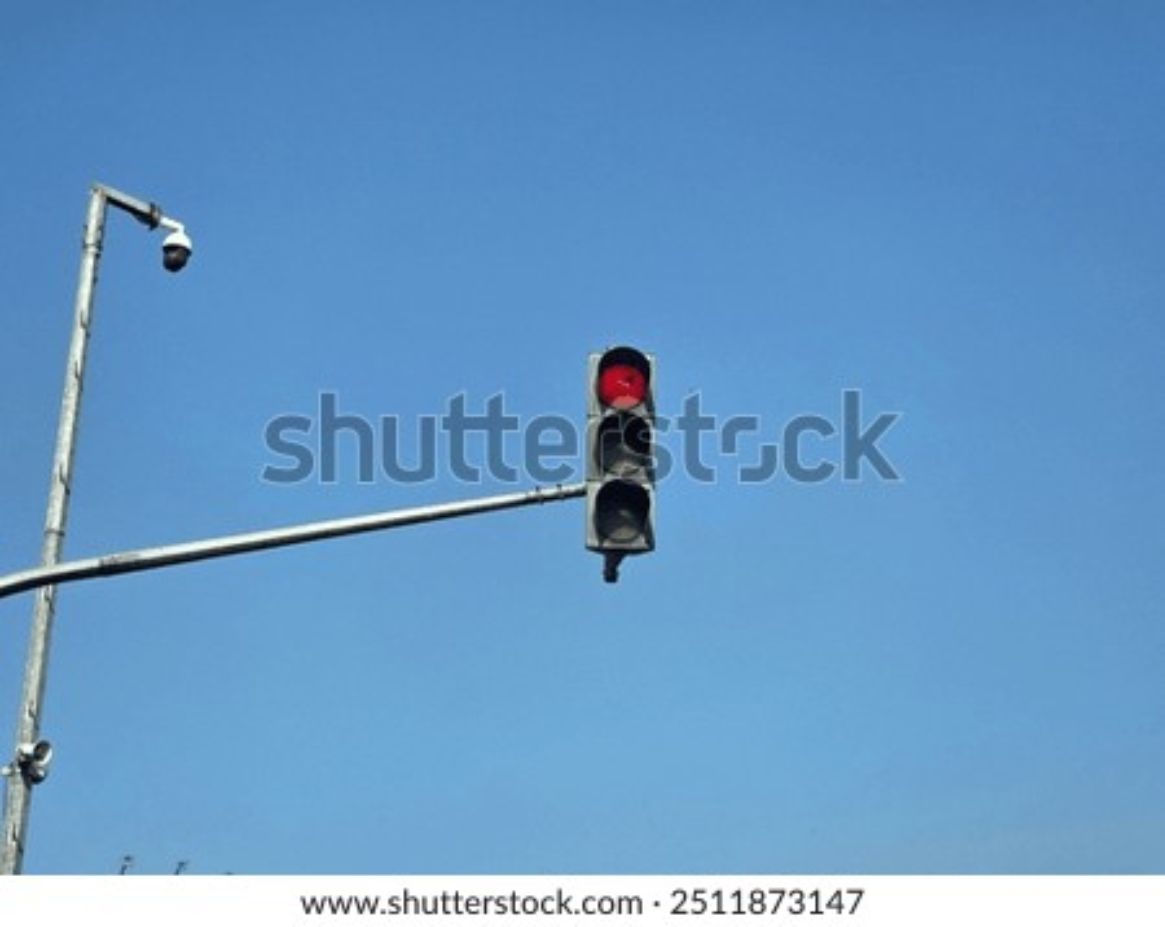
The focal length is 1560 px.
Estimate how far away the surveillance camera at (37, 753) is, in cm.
1002.3
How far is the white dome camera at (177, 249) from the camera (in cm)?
1214.1
